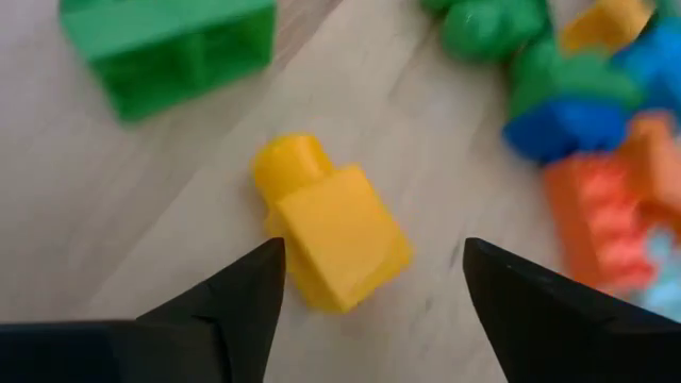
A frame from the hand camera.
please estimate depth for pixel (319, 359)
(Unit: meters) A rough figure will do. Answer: Around 0.12m.
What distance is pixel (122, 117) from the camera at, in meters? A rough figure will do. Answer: Around 0.12m.
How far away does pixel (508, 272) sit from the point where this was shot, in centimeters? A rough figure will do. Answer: It's 8cm away.
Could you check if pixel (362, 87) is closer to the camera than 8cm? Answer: No
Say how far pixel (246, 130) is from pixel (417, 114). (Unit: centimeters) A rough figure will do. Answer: ~8cm
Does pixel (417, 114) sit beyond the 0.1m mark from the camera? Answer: Yes
